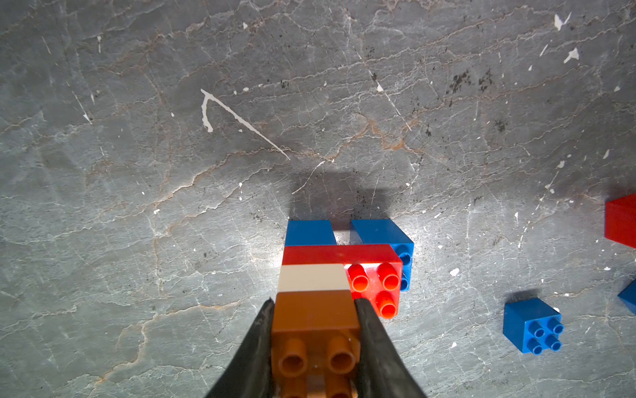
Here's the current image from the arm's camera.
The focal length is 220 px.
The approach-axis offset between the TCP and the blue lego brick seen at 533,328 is 5.1 cm.
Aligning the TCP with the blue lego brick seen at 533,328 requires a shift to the right.
